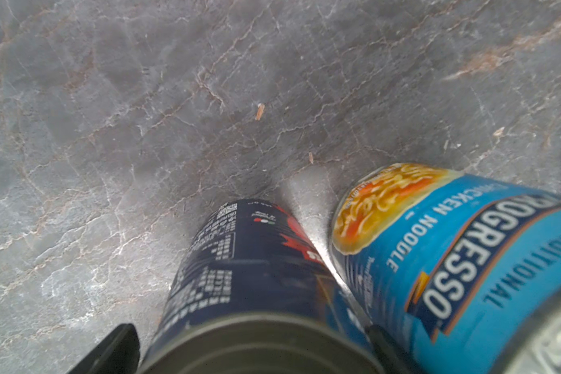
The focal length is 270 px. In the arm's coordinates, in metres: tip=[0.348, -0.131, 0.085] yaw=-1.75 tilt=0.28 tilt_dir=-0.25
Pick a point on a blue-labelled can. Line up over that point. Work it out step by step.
Blue-labelled can: at (484, 268)
Going straight down, the gripper lands at: (241, 250)
Gap right in the image ≈ 0.063 m
Gap up in the image ≈ 0.035 m (measured parallel to the ground, though from here the point appears below the landing spot)
Image right, in the arm's axes = (cos(yaw), sin(yaw)) = (cos(-1.75), sin(-1.75)) = (-0.178, -0.984)
Image up, in the arm's axes = (-sin(yaw), cos(yaw)) = (0.984, -0.178)
Move = gap right * image right + gap up * image up = 0.063 * (-0.178, -0.984) + 0.035 * (0.984, -0.178) = (0.023, -0.068) m
New position = tip + move = (0.348, -0.131) + (0.023, -0.068) = (0.371, -0.199) m
Length of the move = sqrt(0.023^2 + (-0.068)^2) = 0.072 m
Lined up before moving (within 0.02 m)? 0.072 >= 0.02, so no
